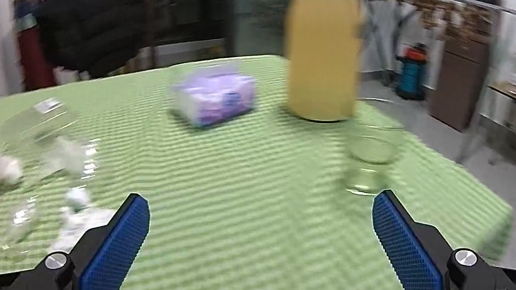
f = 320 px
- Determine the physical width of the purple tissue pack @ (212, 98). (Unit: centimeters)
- About 14.7 centimeters.
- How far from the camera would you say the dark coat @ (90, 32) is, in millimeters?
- Around 1067 millimeters.
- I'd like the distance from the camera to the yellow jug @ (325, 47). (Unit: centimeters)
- 51.9 centimeters.
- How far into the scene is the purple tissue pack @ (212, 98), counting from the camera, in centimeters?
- It's roughly 53.1 centimeters from the lens.
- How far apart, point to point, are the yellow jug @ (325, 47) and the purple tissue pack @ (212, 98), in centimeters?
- 21.1 centimeters or so.
